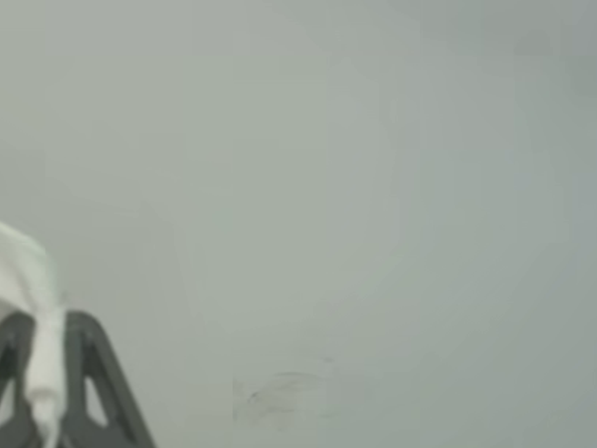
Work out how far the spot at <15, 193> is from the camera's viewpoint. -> Its depth is about 54.1 centimeters.
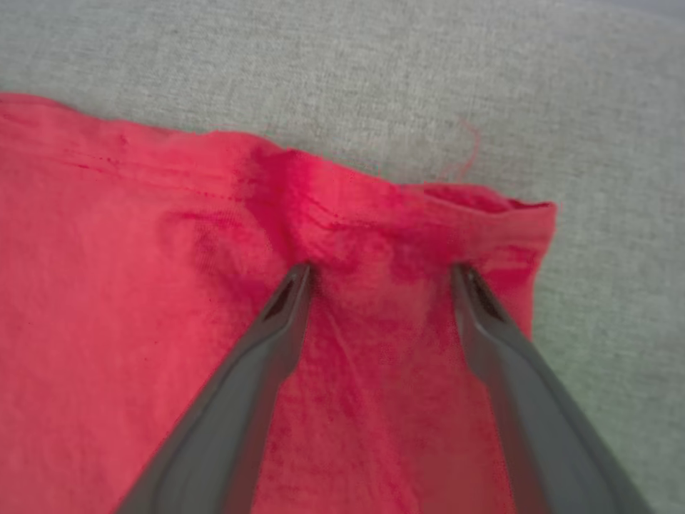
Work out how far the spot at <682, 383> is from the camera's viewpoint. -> Its depth is about 10.0 centimeters.
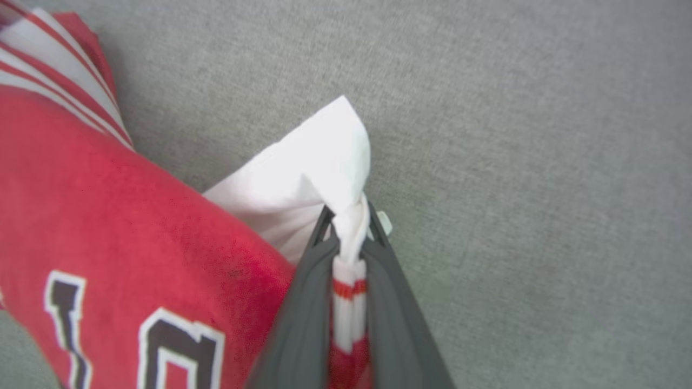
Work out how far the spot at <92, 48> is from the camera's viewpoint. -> Its depth is about 11.7 centimeters.
